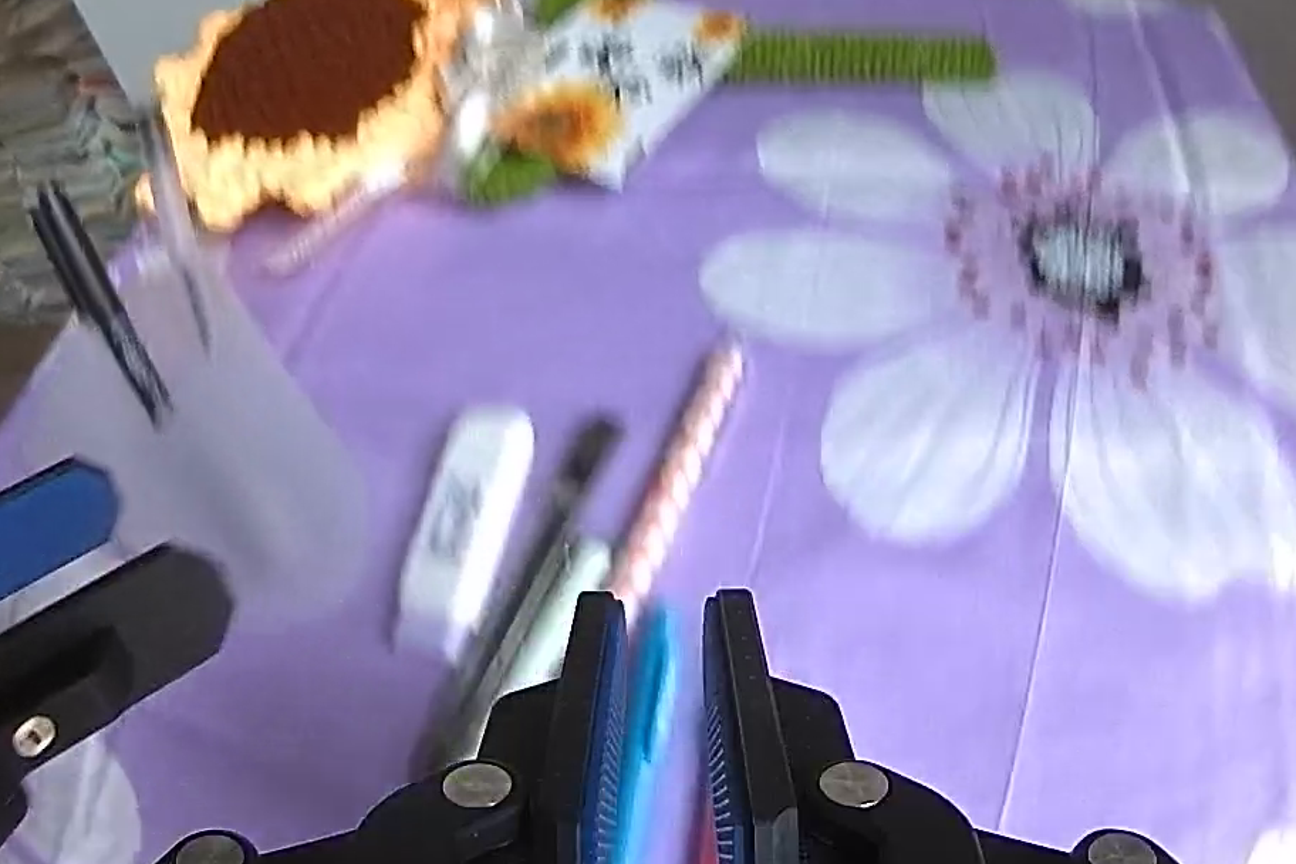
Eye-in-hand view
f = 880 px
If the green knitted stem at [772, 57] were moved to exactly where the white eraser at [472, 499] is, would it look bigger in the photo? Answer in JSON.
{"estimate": "yes"}

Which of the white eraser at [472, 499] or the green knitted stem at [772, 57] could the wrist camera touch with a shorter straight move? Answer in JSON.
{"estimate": "the white eraser"}

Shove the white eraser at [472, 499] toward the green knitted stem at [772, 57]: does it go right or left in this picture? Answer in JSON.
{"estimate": "right"}

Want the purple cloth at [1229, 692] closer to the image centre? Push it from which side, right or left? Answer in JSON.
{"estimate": "right"}

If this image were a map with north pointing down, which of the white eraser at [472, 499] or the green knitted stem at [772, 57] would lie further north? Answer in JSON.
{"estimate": "the white eraser"}

